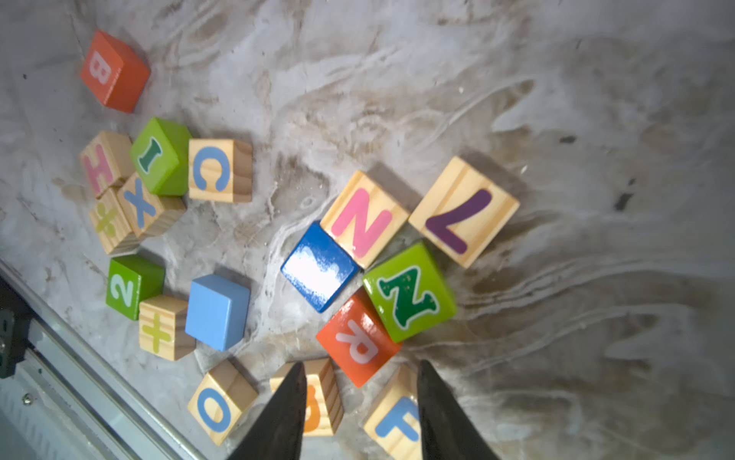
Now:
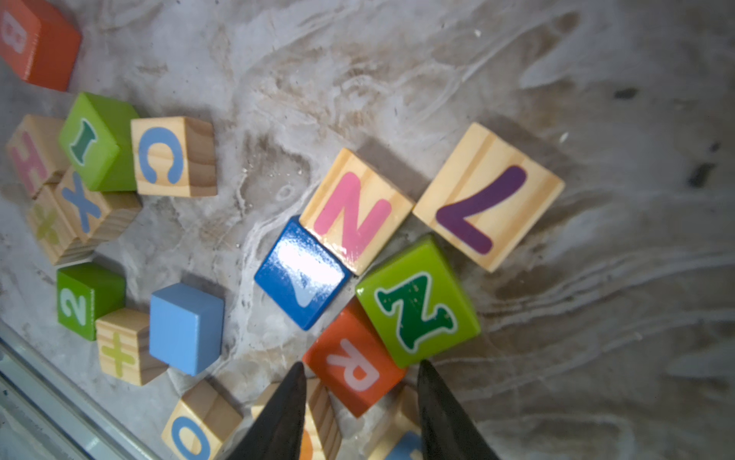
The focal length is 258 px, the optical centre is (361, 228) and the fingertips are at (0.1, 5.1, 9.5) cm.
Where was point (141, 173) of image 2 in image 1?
[193, 181]
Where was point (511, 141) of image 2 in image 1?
[483, 170]
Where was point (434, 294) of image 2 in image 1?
[422, 283]
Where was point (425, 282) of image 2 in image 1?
[416, 274]
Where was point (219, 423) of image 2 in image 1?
[239, 396]
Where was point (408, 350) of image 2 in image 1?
[401, 328]
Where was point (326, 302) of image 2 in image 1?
[338, 289]
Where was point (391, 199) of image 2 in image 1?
[392, 210]
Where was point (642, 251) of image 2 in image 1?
[583, 258]
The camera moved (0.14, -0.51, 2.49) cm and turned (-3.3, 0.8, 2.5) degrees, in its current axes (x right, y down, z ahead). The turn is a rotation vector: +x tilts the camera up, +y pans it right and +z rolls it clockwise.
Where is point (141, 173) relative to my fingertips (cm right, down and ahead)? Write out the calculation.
In image 1: (193, 181)
Lens distortion: small
Without the rotation = (193, 181) rotated by (3.3, -0.8, -2.5) degrees = (184, 173)
Disparity in x = 184 − 141 = 43 px
Pixels from centre = 184 − 361 = -177 px
Depth = (focal length × move right − pixels from centre × move ahead) ÷ disparity = (258 × 0.14 − (-177) × 2.49) ÷ 43 = (36.12 − (-440.73)) ÷ 43 = 476.85 ÷ 43 = 11.1 cm
Right of the camera ≈ -9.5 cm
Down from the camera ≈ -2.2 cm
Offset = (right, down, depth) − fingertips = (-9.5, -2.2, 11.1) − (0.1, 5.1, 9.5) = (-9.6, -7.3, 1.6) cm
Between the fingers? no
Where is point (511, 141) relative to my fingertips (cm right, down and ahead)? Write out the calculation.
In image 1: (483, 170)
Lens distortion: small
Without the rotation = (483, 170) rotated by (3.3, -0.8, -2.5) degrees = (477, 149)
Disparity in x = 477 − 511 = -34 px
Pixels from centre = 477 − 361 = 116 px
Depth = (focal length × move right − pixels from centre × move ahead) ÷ disparity = (258 × 0.14 − 116 × 2.49) ÷ (-34) = (36.12 − 288.84) ÷ (-34) = -252.72 ÷ (-34) = 7.4 cm
Right of the camera ≈ 4.3 cm
Down from the camera ≈ -2.3 cm
Offset = (right, down, depth) − fingertips = (4.3, -2.3, 7.4) − (0.1, 5.1, 9.5) = (4.2, -7.4, -2.1) cm
Between the fingers? no
